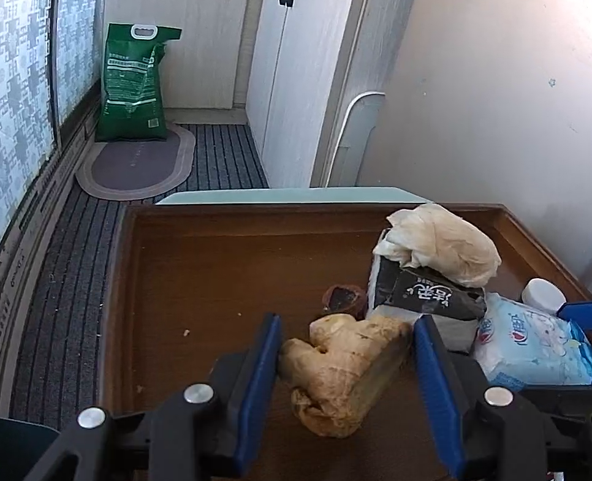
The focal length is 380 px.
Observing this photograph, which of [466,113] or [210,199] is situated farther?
[466,113]

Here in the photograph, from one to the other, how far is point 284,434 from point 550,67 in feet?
1.10

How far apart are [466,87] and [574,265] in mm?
224

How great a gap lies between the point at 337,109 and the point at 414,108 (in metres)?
0.15

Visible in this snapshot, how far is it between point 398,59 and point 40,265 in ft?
2.71

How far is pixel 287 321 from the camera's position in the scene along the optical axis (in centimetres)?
17.3

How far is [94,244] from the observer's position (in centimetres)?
80.6

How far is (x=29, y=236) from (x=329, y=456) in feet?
2.68

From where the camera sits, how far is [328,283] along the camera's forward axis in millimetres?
197

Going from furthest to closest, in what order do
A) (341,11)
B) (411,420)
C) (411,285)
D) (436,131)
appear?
(341,11) → (436,131) → (411,285) → (411,420)

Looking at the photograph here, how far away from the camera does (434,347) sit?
0.317ft

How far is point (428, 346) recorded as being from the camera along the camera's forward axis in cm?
9.9

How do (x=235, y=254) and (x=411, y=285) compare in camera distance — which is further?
(x=235, y=254)

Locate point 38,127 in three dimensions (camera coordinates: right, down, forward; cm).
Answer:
(-63.2, -25.9, 72.2)

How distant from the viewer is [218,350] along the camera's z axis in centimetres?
15.5

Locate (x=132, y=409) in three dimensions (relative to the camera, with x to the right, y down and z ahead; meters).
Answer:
(-0.064, 0.063, 0.123)

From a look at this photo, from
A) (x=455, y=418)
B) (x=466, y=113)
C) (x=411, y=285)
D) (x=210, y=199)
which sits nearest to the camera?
(x=455, y=418)

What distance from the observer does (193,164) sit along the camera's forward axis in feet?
3.82

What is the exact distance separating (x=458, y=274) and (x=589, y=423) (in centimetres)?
11.2

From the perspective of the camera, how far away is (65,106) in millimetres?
982

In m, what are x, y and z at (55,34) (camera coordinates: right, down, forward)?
(-0.626, -0.498, 0.697)

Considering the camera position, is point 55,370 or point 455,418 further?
point 55,370

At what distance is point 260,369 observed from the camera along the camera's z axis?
0.307 ft
